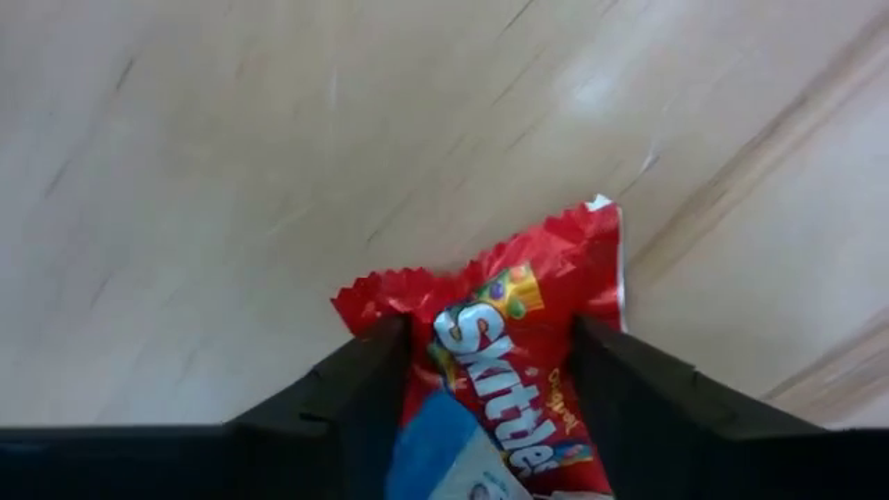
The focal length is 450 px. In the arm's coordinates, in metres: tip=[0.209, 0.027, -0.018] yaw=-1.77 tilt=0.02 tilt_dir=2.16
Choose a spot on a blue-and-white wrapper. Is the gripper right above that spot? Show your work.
Blue-and-white wrapper: pixel (443, 459)
Spot straight below the gripper: (490, 333)
Error right in the image ≈ -0.011 m
Error up in the image ≈ -0.017 m
Image right, in the arm's axes = (cos(yaw), sin(yaw)) = (cos(-1.77), sin(-1.77)) = (-0.198, -0.980)
Image up, in the arm's axes = (-sin(yaw), cos(yaw)) = (0.980, -0.198)
Move = error right × image right + error up × image up = -0.011 × (-0.198, -0.980) + (-0.017) × (0.980, -0.198) = (-0.014, 0.014) m
Goal = tip + move = (0.209, 0.027) + (-0.014, 0.014) = (0.195, 0.041) m
Distance to move = √((-0.014)² + 0.014²) = 0.01980 m
Lined up (within 0.02 m)? 0.01980 < 0.02, so yes
